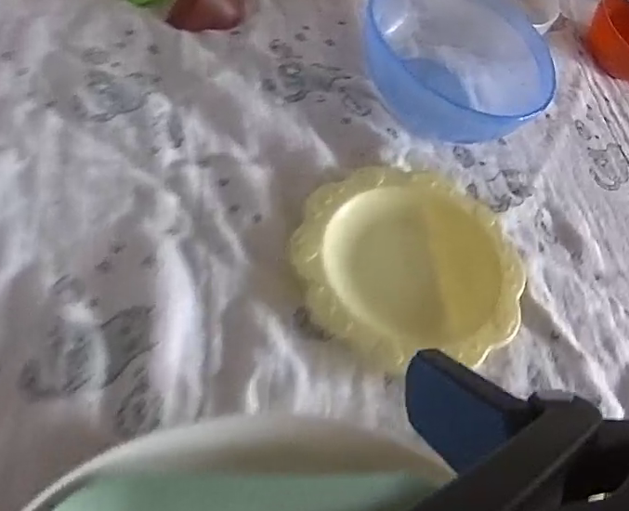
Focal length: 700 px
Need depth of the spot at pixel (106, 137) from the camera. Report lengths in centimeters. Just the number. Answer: 28.0
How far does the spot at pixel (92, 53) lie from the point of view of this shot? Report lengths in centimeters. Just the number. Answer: 30.6
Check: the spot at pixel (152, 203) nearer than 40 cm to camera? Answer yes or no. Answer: Yes
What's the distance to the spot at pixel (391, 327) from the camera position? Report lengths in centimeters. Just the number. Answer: 26.0
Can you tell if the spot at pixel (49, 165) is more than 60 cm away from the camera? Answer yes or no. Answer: No
